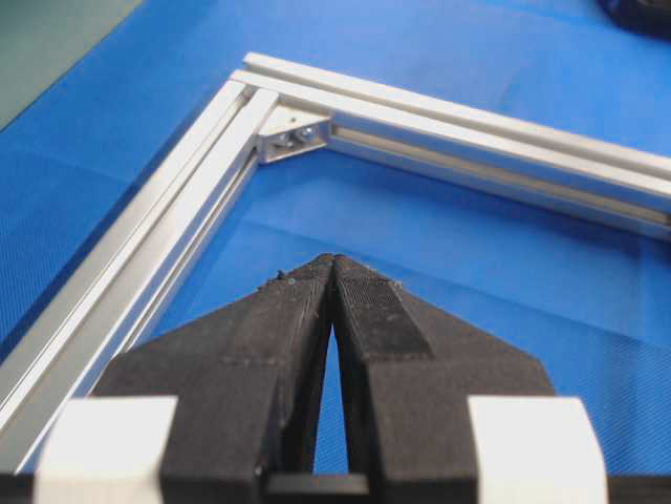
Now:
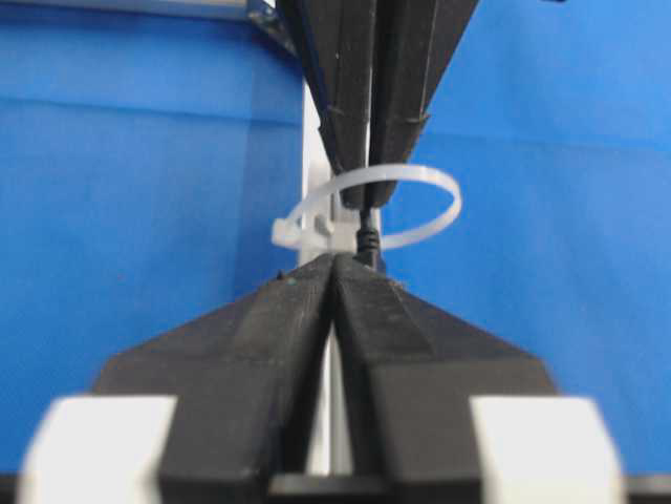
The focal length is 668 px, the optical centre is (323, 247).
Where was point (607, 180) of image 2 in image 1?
out of view
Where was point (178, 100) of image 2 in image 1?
[600, 314]
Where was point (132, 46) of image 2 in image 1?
[549, 245]
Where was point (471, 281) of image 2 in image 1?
out of view
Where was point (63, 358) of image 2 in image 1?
out of view
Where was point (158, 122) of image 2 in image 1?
[582, 335]
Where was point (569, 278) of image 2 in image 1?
out of view
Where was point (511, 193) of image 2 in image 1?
out of view
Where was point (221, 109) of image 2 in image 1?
[645, 333]
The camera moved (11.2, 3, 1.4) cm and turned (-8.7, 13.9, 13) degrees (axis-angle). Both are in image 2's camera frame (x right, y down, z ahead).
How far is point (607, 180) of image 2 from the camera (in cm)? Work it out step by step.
Match in image 1: out of view, so can't triangulate
Estimated depth ≈ 30.3 cm
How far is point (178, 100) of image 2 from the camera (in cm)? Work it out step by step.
Match in image 1: (600, 314)
Lens distortion: small
With the camera's turn undone = (600, 314) rotated by (8.7, -13.9, -13) degrees = (422, 169)
Shift in x = 422 - 178 = 244 px
Pixels from centre = 422 - 323 = 99 px
Depth = (focal length · move right - pixels from centre · move ahead) / shift = (668 · 11.2 - 99 · 1.4) / 244 = (7481.6 - 138.6) / 244 = 7343 / 244 = 30.1 cm
